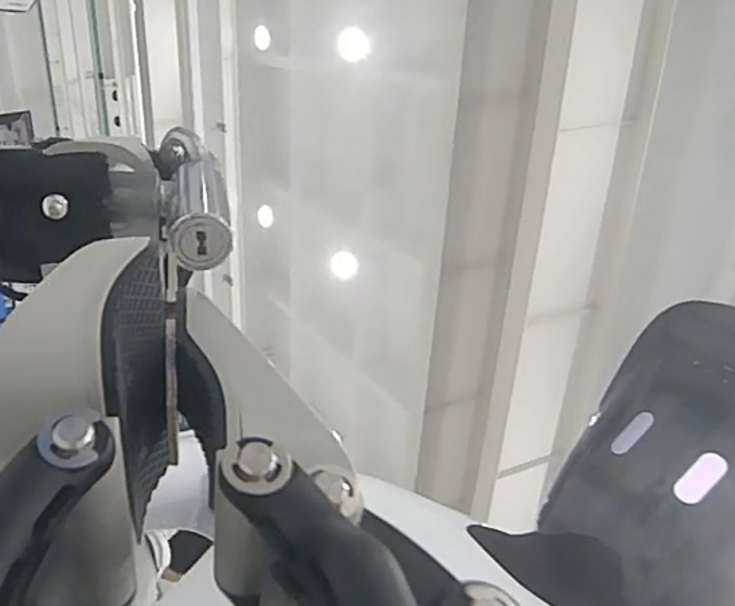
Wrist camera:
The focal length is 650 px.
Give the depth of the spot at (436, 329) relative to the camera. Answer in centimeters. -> Somewhere near 499 cm.
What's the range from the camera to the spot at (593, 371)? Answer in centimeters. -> It's 522 cm away.
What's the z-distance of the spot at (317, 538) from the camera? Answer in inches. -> The depth is 3 in.
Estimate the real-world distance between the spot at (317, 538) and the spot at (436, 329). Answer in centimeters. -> Roughly 494 cm.
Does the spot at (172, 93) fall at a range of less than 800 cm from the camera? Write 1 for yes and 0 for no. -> 1
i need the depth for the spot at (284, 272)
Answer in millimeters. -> Somewhere near 5751 mm.
